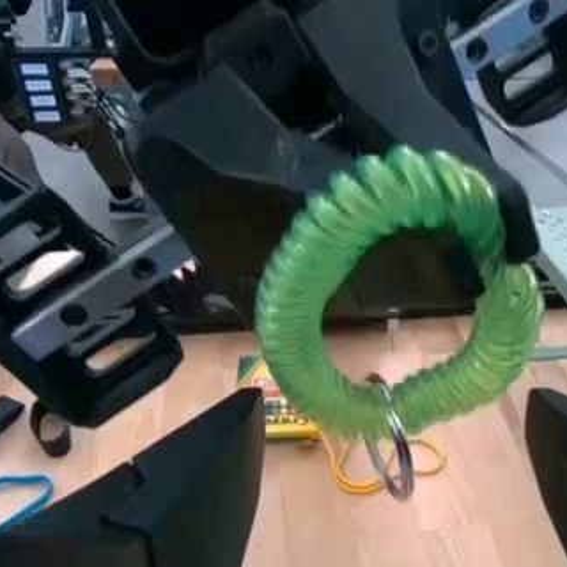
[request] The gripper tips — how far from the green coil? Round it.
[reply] 2 in
